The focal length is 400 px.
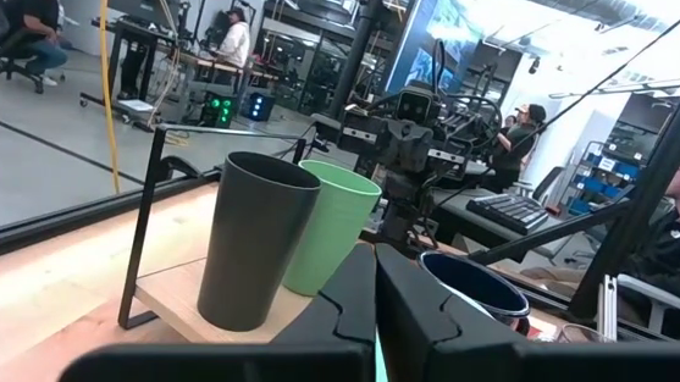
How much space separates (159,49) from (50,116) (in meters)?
1.247

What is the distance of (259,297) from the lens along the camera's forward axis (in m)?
0.310

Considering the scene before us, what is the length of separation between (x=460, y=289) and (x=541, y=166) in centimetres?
482.2

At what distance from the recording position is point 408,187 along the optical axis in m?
0.691

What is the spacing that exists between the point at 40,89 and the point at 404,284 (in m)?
5.400

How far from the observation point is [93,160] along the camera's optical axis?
2927 millimetres

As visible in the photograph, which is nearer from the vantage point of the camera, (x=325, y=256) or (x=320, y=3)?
(x=325, y=256)

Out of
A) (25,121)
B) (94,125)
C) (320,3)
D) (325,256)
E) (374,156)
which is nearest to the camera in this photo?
(325,256)

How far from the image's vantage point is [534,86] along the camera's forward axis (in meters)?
4.637

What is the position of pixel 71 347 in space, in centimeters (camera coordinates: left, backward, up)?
(20.2, -29.2, -11.8)

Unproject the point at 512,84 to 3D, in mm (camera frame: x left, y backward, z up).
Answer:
(-2050, -4717, 1265)

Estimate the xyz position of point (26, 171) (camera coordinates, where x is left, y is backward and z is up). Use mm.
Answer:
(1970, -2445, 122)

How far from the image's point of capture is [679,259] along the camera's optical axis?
5.070ft

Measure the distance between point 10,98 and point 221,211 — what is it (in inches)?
180.44

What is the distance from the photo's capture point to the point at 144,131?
160.95 inches

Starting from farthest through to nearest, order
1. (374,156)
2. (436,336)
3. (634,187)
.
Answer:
(634,187) > (374,156) > (436,336)

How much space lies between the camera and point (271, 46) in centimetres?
519.4

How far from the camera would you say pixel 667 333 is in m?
0.732

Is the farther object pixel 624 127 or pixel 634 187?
pixel 624 127

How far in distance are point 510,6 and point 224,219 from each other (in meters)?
5.237

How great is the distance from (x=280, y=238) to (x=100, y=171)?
9.974ft

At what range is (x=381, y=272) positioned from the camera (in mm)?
87

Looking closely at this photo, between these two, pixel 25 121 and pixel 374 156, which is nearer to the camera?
pixel 374 156
